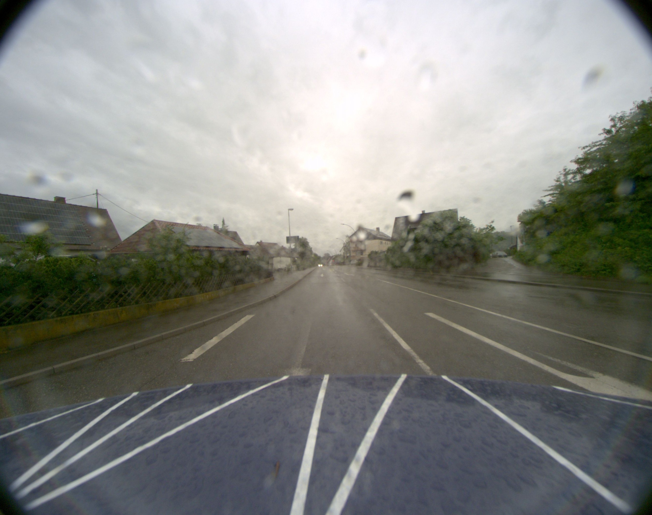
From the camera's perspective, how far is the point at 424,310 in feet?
23.3

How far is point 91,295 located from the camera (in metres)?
5.57

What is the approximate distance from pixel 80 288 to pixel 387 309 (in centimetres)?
824

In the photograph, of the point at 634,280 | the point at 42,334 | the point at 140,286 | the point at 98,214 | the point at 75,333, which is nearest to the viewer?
the point at 42,334

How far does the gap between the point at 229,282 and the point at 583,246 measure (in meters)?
19.8

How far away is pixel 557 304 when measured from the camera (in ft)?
24.2

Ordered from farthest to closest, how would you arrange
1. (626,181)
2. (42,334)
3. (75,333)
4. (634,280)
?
(626,181) > (634,280) > (75,333) > (42,334)

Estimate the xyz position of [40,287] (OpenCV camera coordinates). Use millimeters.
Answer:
(-5928, 572, 4737)

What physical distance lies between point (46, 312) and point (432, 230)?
22604 mm

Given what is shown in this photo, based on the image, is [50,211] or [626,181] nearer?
[626,181]

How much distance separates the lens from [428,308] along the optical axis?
7.34 meters

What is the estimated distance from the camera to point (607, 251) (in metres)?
11.4

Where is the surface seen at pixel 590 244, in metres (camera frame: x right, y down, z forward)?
(14.97, -0.86, 13.02)

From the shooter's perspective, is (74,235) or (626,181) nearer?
(626,181)

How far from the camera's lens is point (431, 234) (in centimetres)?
2142

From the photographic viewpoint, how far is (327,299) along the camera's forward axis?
30.7ft

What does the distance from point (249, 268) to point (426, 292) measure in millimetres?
9386

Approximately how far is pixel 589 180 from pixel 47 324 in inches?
931

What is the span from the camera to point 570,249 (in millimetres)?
13991

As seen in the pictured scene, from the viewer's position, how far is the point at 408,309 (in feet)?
23.9

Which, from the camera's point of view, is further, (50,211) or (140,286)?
(50,211)

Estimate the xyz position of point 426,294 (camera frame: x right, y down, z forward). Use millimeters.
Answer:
(4273, 1478, 9861)

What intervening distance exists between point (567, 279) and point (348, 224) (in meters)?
42.5
